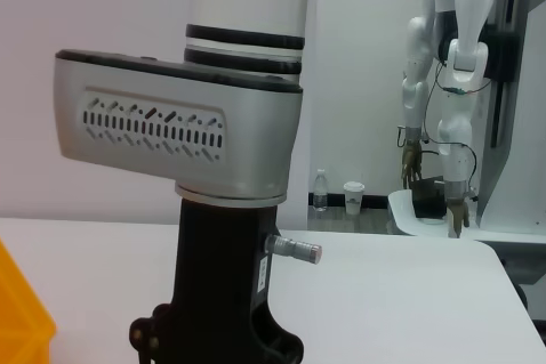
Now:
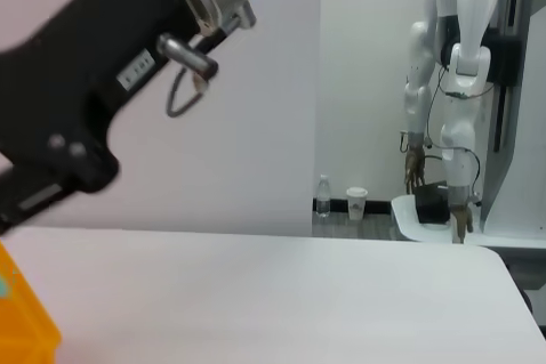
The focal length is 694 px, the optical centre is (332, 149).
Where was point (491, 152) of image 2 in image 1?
[488, 147]
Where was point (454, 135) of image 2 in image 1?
[450, 130]
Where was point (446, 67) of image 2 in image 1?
[443, 63]
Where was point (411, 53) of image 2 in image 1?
[409, 48]
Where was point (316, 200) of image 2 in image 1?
[313, 194]
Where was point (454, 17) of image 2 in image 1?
[451, 13]
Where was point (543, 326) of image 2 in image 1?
[537, 321]
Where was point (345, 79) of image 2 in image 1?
[343, 73]
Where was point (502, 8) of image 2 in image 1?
[499, 4]
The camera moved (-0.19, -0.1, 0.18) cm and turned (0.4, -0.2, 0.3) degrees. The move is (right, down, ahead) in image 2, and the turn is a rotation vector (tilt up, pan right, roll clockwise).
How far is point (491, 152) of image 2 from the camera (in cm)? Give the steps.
Same point in image 1: (488, 147)
Lens distortion: small
With the camera's turn undone = (488, 147) rotated by (-0.4, 0.2, -0.3) degrees = (491, 151)
Shift in y = 151 - 152 = -1 px, too small to triangulate
Estimated depth ≈ 200.0 cm
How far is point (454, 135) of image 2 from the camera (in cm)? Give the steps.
Same point in image 1: (450, 130)
Lens distortion: small
With the camera's turn undone = (450, 130) rotated by (-0.4, 0.2, -0.3) degrees = (452, 134)
Shift in x = 452 - 454 = -2 px, too small to triangulate
Estimated depth ≈ 178.8 cm
